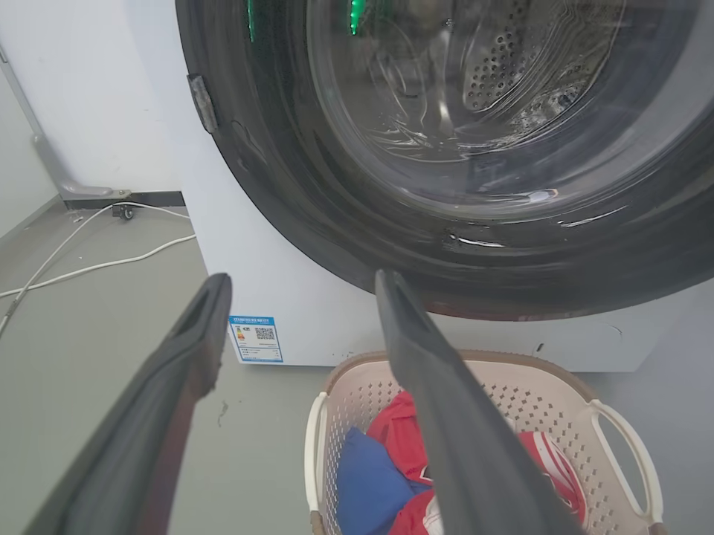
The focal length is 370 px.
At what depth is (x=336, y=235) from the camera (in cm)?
38.1

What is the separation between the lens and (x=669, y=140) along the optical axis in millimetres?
335

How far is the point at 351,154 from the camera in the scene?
373mm

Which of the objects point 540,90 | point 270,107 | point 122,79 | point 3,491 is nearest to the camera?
point 270,107

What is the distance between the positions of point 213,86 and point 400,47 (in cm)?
17.8

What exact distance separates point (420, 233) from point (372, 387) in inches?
8.68

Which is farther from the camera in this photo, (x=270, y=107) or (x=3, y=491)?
(x=3, y=491)

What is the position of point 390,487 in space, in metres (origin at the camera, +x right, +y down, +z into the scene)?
(0.036, 0.246, 0.415)

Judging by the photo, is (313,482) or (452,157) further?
(452,157)

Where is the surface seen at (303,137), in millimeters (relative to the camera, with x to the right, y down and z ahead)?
(-50, -120, 332)

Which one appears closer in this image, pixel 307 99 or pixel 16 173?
pixel 307 99

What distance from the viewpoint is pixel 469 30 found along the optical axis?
1.100 ft

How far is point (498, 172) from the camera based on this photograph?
401mm

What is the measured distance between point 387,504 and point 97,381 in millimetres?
537

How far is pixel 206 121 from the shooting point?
30.4 cm

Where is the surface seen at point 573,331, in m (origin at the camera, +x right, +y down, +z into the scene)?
(0.293, 0.088, 0.524)

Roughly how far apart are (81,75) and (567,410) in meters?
1.191

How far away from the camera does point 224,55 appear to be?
274 millimetres

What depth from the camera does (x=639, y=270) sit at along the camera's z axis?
0.369m

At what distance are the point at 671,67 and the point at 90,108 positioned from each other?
1.146 m

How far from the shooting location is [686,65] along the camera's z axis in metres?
0.323

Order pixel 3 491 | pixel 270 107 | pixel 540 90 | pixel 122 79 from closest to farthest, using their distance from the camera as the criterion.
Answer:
pixel 270 107 → pixel 540 90 → pixel 3 491 → pixel 122 79

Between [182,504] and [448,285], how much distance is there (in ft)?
1.453
